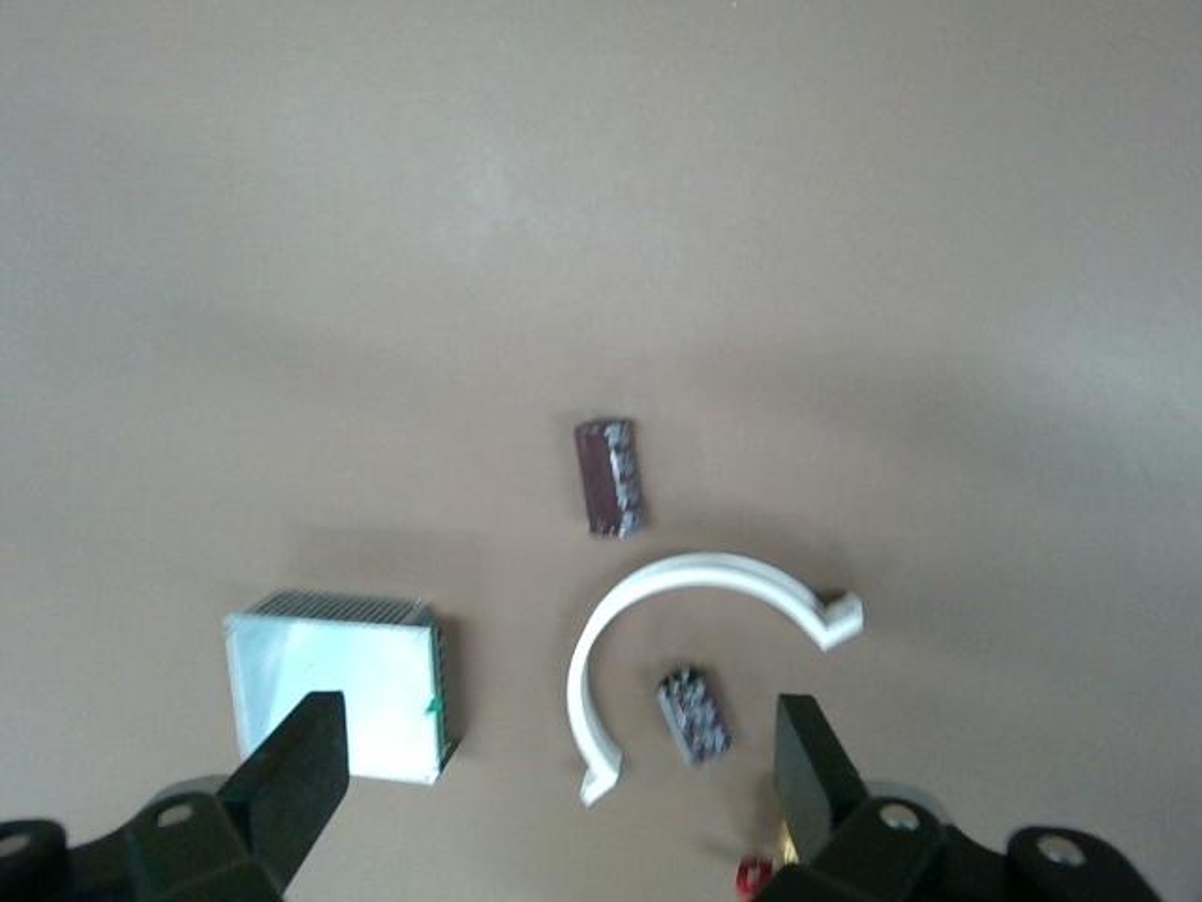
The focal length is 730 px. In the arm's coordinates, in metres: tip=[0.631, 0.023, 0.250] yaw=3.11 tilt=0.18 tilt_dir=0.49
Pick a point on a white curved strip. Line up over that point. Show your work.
White curved strip: pixel (631, 592)
Spot straight below the gripper: (658, 489)
Error right in the picture ≈ -0.013 m
Error up in the picture ≈ -0.055 m
Picture right, in the arm's axes = (cos(yaw), sin(yaw)) = (cos(3.11), sin(3.11)) = (-1.000, 0.032)
Picture up, in the arm's axes = (-sin(yaw), cos(yaw)) = (-0.032, -1.000)
Move = error right × picture right + error up × picture up = -0.013 × (-1.000, 0.032) + (-0.055) × (-0.032, -1.000) = (0.015, 0.055) m
Target = tip + move = (0.631, 0.023) + (0.015, 0.055) = (0.646, 0.078) m
Length of the move = √(0.015² + 0.055²) = 0.057 m
Lined up before the move (within 0.02 m)? 0.057 ≥ 0.02, so no
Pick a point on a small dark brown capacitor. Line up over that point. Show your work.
Small dark brown capacitor: pixel (611, 476)
Spot straight below the gripper: (658, 489)
Error right in the picture ≈ -0.023 m
Error up in the picture ≈ 0.012 m
Picture right, in the arm's axes = (cos(yaw), sin(yaw)) = (cos(3.11), sin(3.11)) = (-1.000, 0.032)
Picture up, in the arm's axes = (-sin(yaw), cos(yaw)) = (-0.032, -1.000)
Move = error right × picture right + error up × picture up = -0.023 × (-1.000, 0.032) + 0.012 × (-0.032, -1.000) = (0.023, -0.013) m
Target = tip + move = (0.631, 0.023) + (0.023, -0.013) = (0.654, 0.010) m
Length of the move = √(0.023² + (-0.013)²) = 0.026 m
Lined up before the move (within 0.02 m)? 0.026 ≥ 0.02, so no
